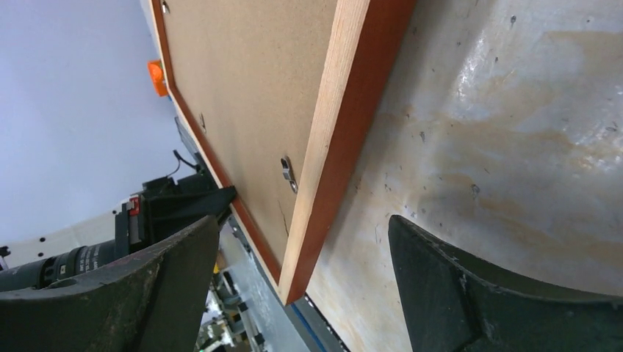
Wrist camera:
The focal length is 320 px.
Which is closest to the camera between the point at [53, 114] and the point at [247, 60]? the point at [247, 60]
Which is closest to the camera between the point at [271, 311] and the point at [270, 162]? the point at [270, 162]
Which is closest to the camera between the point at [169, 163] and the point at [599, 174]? the point at [599, 174]
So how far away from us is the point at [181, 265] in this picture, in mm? approx. 103 millimeters
